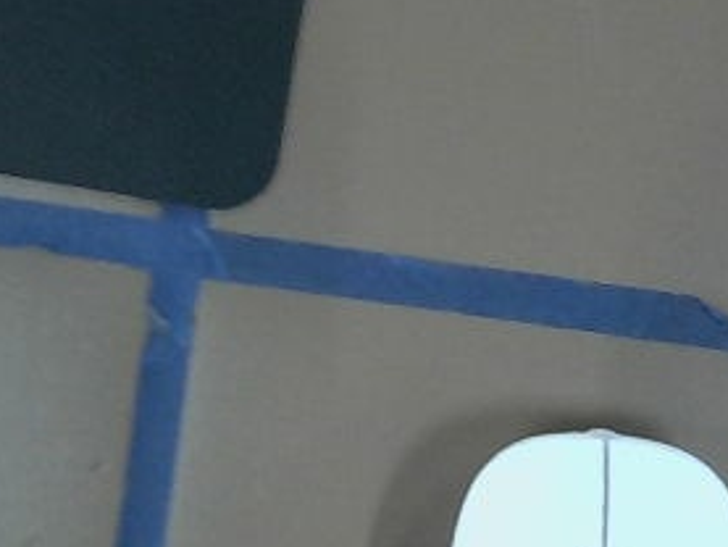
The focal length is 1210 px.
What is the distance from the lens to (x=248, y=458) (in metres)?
0.242

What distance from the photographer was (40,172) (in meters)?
0.236

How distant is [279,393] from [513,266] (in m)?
0.052

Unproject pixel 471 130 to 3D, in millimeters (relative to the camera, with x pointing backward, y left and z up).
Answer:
(-230, -21, 27)

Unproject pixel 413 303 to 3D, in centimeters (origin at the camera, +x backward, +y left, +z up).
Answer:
(-23.6, -1.0, -0.6)

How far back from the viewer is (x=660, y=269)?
23.2 centimetres

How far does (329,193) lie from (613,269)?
0.186 feet

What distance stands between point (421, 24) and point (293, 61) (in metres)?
0.025

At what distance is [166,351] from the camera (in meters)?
0.240

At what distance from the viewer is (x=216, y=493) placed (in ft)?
0.798

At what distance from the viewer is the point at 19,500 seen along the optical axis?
24.6 cm

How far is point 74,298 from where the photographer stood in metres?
0.239

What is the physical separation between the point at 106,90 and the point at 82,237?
2.9cm

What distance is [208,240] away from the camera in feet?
0.775

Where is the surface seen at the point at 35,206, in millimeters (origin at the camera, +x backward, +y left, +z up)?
(-237, 63, 13)

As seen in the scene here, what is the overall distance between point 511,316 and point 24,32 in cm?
10.8

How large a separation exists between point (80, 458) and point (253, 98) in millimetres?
79

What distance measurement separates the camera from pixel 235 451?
24.2 cm
